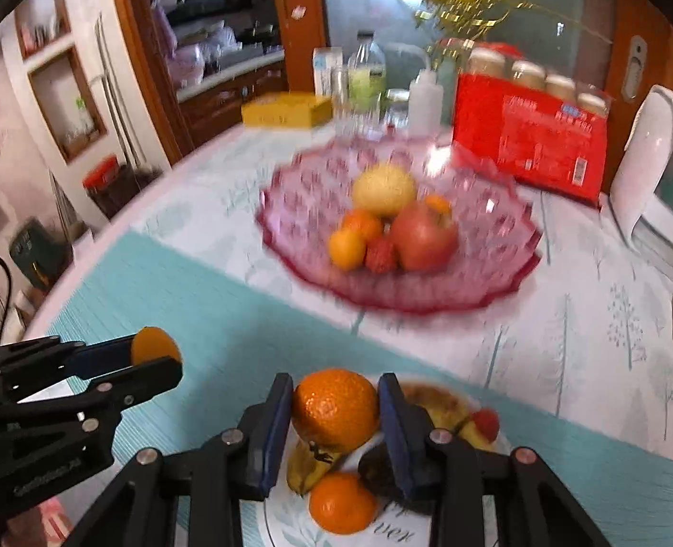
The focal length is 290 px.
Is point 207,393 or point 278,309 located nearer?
point 207,393

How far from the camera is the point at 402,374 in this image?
0.733ft

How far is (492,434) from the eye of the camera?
160mm

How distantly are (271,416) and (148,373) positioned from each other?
0.076 m

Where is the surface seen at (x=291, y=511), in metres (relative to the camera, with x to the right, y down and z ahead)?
(-0.033, 0.171, 0.158)

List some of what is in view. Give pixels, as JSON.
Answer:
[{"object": "bench", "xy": [587, 319]}, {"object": "white wall", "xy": [4, 133]}]

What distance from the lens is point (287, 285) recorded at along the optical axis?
288 millimetres

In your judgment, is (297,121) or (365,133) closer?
(365,133)

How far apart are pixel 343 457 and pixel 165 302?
24.5cm

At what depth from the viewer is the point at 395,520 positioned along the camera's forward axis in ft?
0.491

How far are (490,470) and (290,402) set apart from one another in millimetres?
78

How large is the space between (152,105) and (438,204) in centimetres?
124.2

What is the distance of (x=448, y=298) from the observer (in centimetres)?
20.5

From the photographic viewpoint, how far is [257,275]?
0.299 metres

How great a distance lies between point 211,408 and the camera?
21.2 cm

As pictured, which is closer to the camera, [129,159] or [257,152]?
[257,152]

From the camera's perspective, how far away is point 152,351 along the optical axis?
0.442ft

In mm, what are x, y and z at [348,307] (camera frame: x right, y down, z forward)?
(11, 31, 268)
